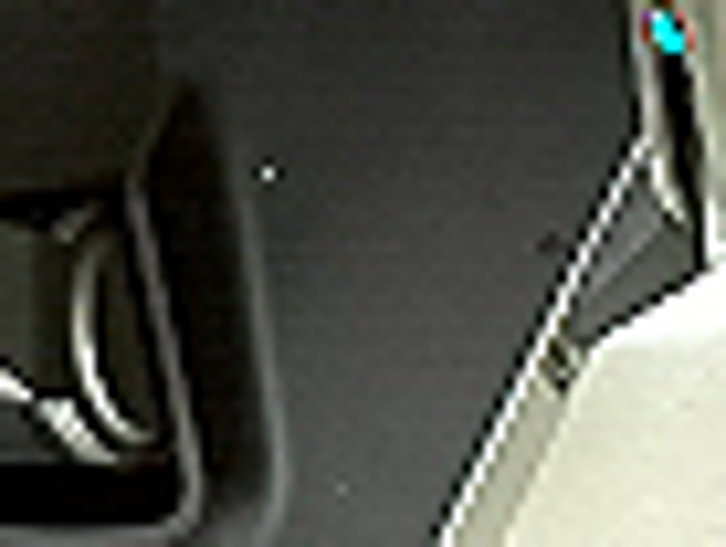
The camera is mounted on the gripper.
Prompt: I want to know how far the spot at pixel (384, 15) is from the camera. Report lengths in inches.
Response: Approx. 17.1 inches.

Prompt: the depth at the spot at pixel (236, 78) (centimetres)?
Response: Approx. 45.7 centimetres.

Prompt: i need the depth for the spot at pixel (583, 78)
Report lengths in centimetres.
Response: Approx. 41.0 centimetres.

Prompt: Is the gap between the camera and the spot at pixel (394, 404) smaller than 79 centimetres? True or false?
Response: True.

